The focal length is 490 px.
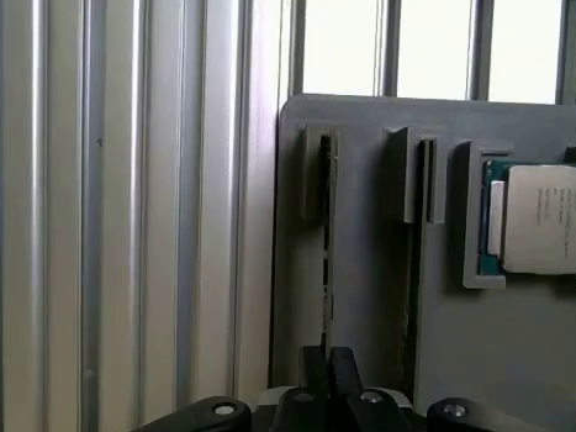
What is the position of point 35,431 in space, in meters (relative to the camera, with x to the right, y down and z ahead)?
(-0.107, 0.091, 0.200)

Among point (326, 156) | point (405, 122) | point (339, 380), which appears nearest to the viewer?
point (339, 380)

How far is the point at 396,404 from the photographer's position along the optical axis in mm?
108

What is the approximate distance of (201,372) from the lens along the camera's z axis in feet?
0.669

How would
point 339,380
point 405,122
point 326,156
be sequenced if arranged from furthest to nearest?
point 405,122, point 326,156, point 339,380

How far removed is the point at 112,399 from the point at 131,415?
1.0 cm

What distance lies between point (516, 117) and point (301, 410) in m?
0.158

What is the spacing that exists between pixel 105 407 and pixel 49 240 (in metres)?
0.075

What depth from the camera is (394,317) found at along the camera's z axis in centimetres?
20.1

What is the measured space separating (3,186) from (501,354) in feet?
0.720

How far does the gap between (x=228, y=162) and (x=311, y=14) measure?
0.230 feet

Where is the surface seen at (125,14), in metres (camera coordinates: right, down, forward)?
(-0.066, -0.082, 0.199)

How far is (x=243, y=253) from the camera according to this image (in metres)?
0.204

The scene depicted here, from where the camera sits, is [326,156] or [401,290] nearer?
[326,156]

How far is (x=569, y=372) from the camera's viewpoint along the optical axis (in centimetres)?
20.5

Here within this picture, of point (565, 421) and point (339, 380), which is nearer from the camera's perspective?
point (339, 380)

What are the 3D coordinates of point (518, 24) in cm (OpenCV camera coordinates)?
(9.8, -8.2, 20.7)

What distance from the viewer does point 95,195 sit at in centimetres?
20.2

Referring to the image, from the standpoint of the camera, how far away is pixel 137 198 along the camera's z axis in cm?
20.2

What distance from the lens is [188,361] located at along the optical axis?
0.672 ft

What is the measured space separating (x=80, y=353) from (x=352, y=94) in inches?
6.19

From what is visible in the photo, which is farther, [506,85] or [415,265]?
[506,85]

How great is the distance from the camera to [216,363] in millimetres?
204
